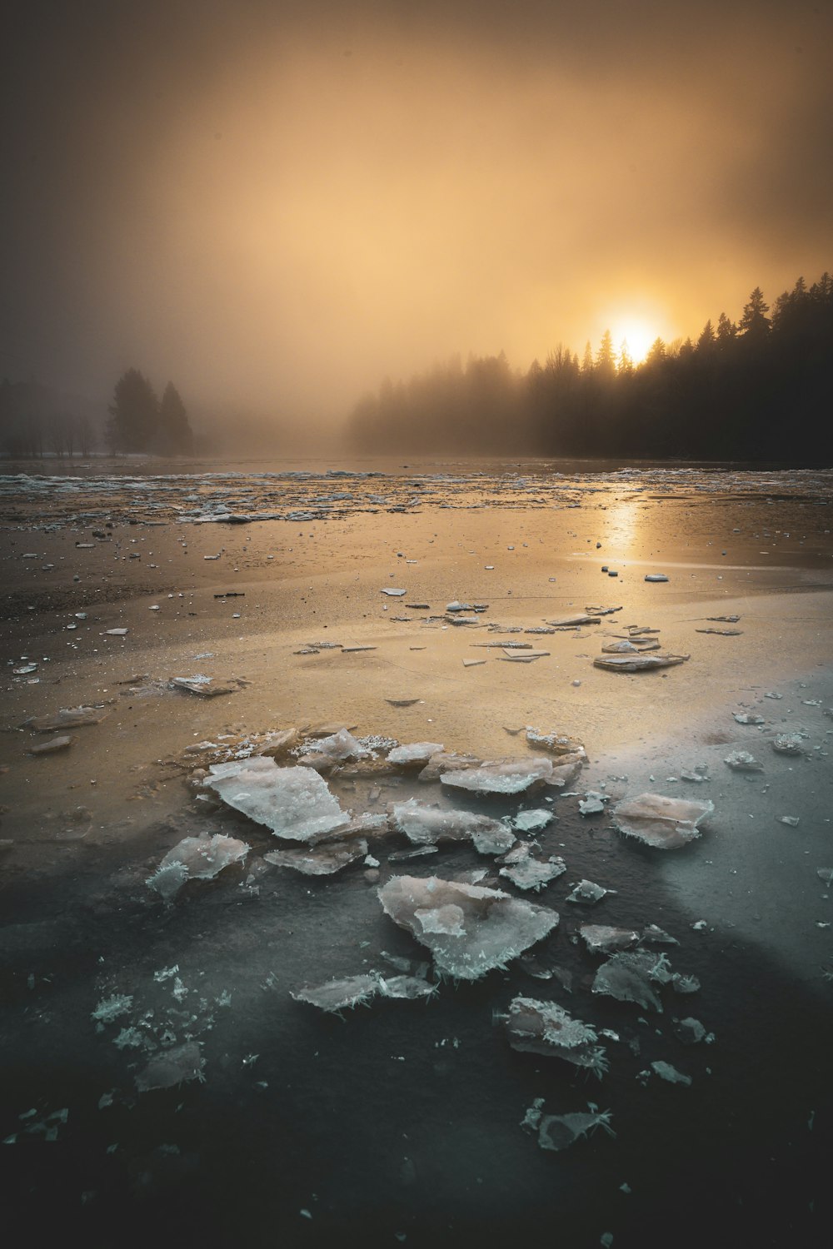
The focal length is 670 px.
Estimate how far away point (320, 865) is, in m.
1.569
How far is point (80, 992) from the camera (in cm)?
124.8
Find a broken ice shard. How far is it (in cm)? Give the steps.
Location: (465, 922)
Edge pixels: (380, 901), (540, 939)
Size in the image = sqrt((540 - 380)**2 + (939 - 901)**2) = 164 px
Actual size ~ 34.0 cm
Depth = focal length * actual size / size in the image = 670 * 34.0 / 164 = 138.9 cm
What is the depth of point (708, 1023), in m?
1.171
